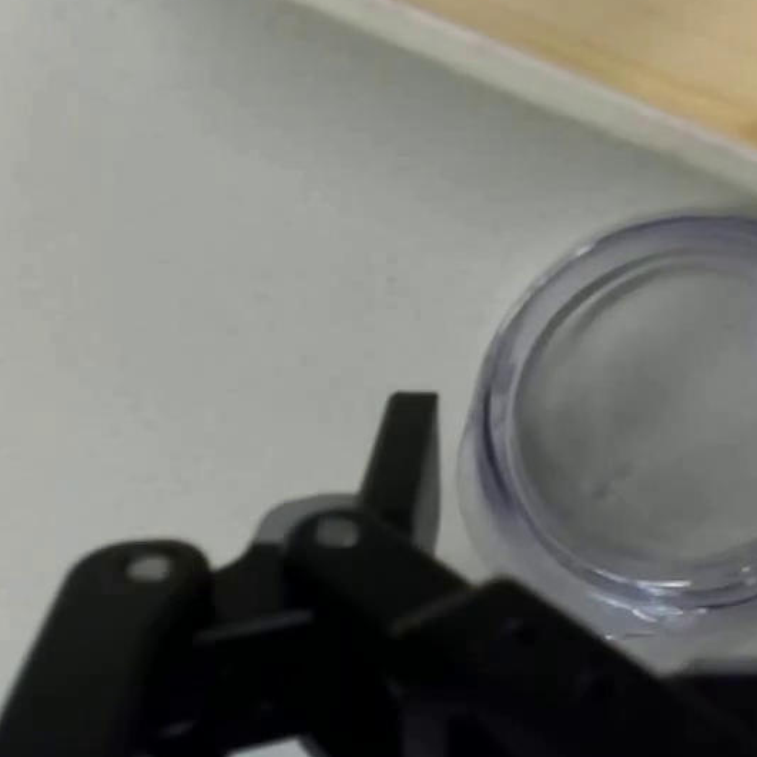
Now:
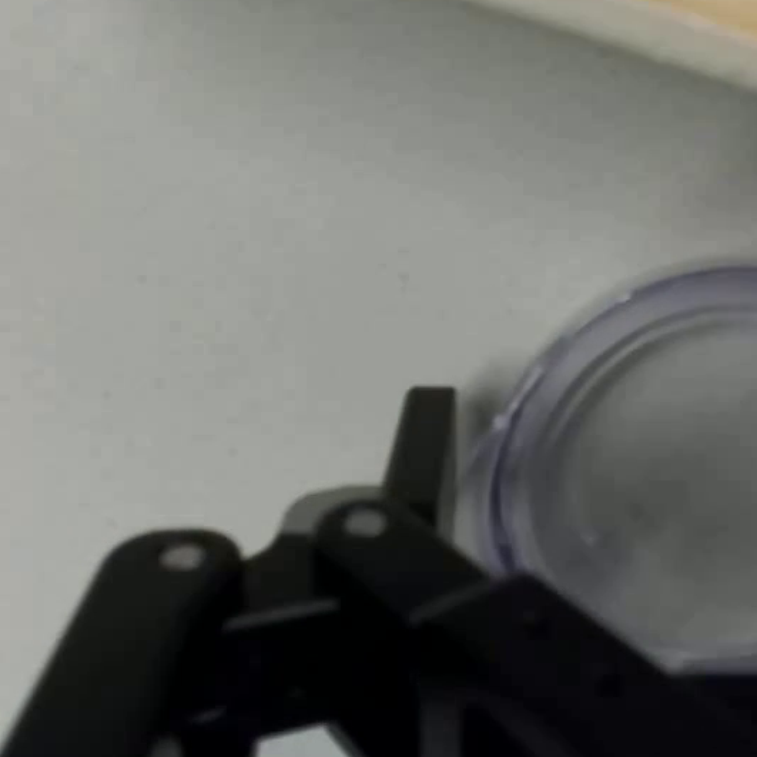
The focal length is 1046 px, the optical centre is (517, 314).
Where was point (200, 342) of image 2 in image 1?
[207, 321]
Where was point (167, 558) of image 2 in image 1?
on the gripper
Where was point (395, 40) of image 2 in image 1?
[400, 77]
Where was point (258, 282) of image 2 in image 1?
[263, 274]
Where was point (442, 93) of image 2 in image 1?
[437, 125]
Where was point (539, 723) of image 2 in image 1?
on the gripper
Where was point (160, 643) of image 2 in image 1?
on the gripper
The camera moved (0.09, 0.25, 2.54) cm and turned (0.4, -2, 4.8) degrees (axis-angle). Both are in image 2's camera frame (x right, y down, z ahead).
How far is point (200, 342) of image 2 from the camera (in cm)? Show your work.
Same point in image 1: (207, 321)
Lens distortion: small
Without the rotation = (207, 321) rotated by (-0.4, 2, -4.8) degrees = (248, 352)
Disparity in x = 248 - 200 = 48 px
Pixels from centre = 248 - 517 = -269 px
Depth = (focal length * move right - pixels from centre * move ahead) / disparity = (1046 * 0.09 - (-269) * 2.54) / 48 = (94.14 - (-683.26)) / 48 = 777.4 / 48 = 16.2 cm
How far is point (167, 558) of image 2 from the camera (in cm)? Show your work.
Same point in image 1: it moves with the camera, so can't triangulate
Depth by eye ~ 10.8 cm
